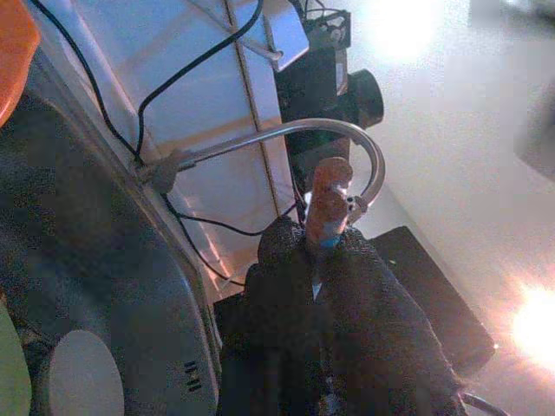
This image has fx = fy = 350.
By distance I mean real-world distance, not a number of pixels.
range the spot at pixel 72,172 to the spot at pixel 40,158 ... 3.7 centimeters
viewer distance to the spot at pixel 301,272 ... 7.4 centimeters
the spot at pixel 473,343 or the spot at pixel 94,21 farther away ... the spot at pixel 473,343
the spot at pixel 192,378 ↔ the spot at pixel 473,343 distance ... 46.9 centimeters
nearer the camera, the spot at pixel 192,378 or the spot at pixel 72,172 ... the spot at pixel 72,172
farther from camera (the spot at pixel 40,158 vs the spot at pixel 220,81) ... the spot at pixel 220,81
